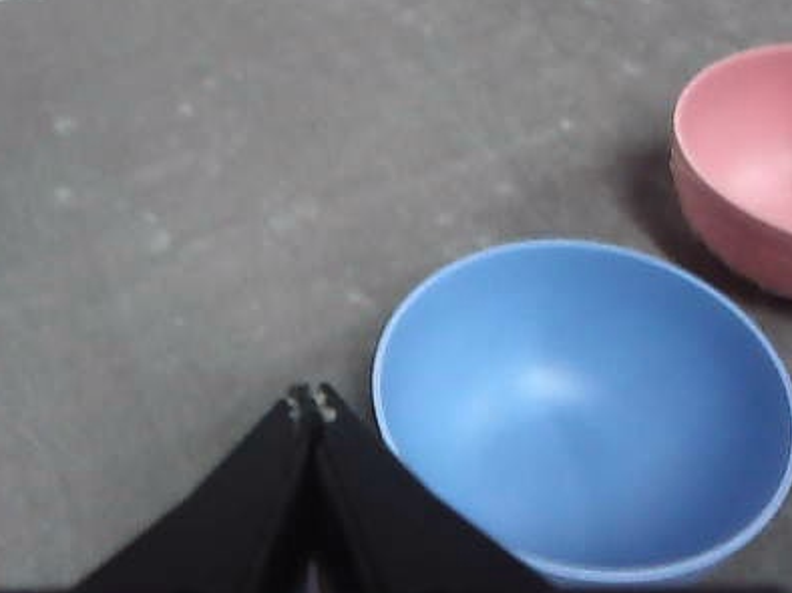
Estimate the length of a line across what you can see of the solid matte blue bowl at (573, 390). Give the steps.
True size ~ 15.2 cm
Edges: (427, 282), (758, 530)
Size in pixels = sqrt((758 - 427)**2 + (530 - 282)**2) = 414 px
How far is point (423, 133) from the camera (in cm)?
57.2
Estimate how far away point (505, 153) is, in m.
0.552
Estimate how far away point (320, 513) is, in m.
0.110
